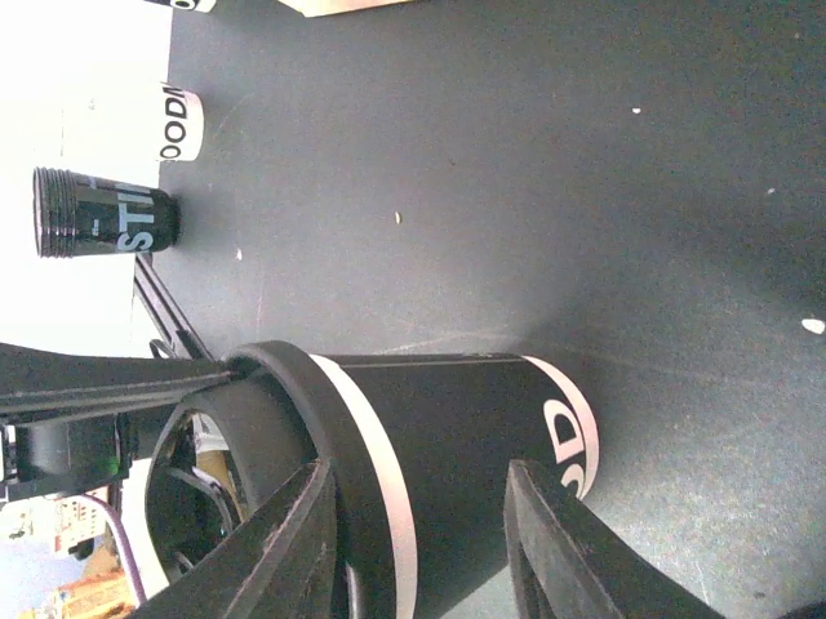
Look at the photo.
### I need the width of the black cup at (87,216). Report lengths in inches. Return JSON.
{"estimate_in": 2.8}

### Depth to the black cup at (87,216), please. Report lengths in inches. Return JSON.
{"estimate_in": 18.2}

